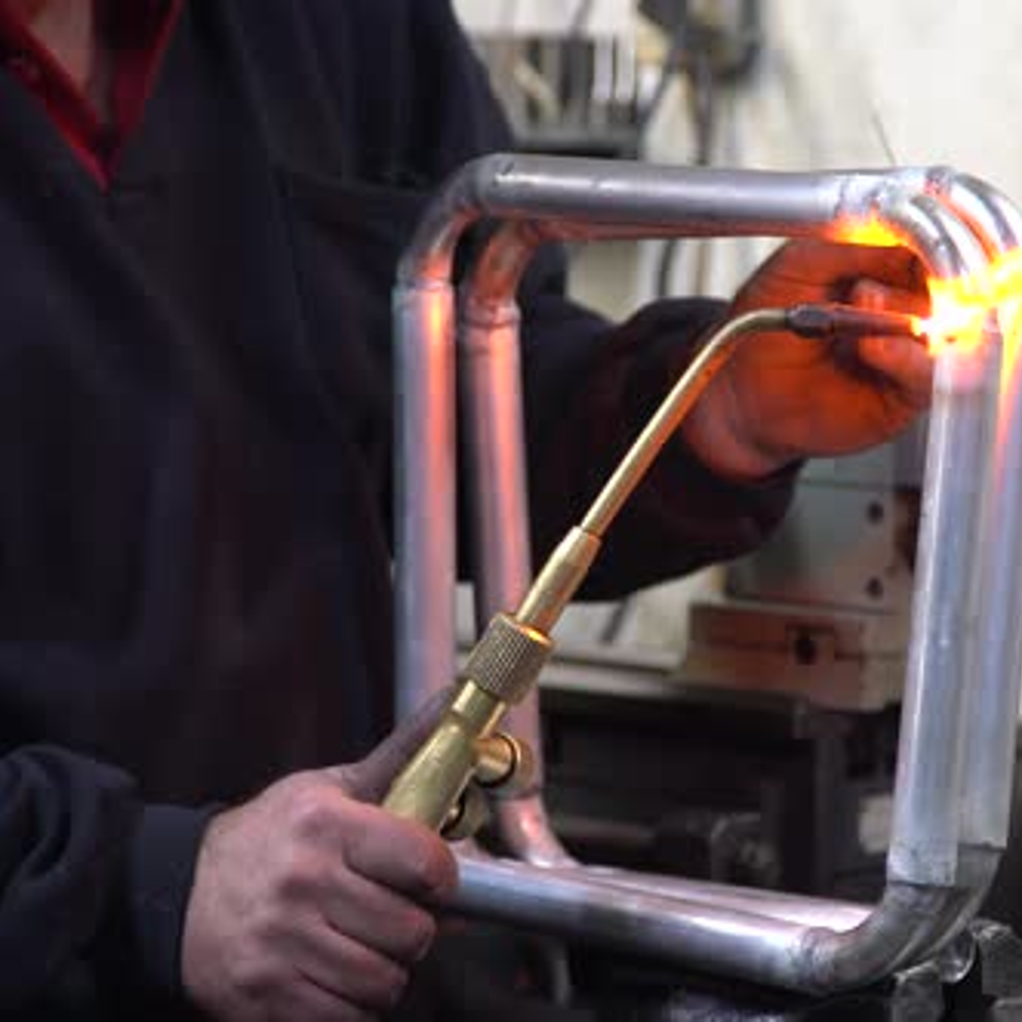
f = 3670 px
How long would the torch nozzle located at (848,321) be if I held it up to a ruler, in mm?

56 millimeters

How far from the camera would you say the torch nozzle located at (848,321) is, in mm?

1522 millimeters

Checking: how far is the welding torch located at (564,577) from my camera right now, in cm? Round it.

152 centimeters

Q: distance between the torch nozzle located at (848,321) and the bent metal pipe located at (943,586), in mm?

149 millimeters

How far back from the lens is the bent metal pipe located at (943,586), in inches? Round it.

56 inches

